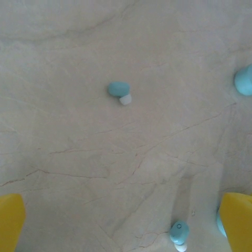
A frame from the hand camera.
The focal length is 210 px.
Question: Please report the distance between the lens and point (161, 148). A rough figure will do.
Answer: About 22 cm from the camera.

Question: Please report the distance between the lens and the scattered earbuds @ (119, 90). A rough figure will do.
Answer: About 20 cm from the camera.

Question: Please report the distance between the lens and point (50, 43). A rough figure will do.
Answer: About 19 cm from the camera.

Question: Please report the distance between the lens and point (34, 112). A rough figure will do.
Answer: About 17 cm from the camera.

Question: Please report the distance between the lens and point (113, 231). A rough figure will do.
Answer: About 18 cm from the camera.

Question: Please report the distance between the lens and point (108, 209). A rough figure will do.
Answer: About 18 cm from the camera.

